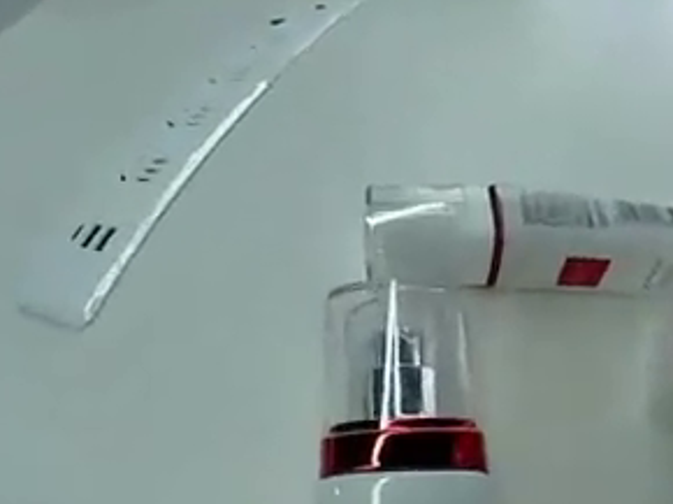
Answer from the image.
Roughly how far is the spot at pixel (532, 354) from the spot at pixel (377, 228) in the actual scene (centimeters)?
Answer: 6.4 cm
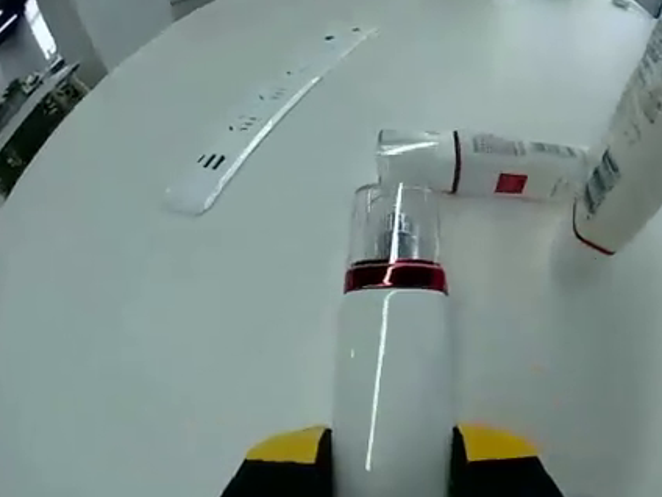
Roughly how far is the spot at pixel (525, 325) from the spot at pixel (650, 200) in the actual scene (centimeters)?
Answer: 8.1 cm
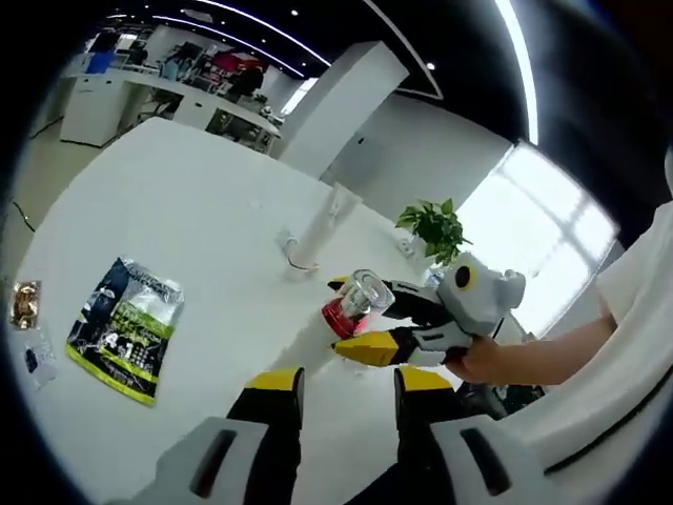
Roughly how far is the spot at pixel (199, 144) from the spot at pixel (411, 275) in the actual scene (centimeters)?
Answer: 98.8 cm
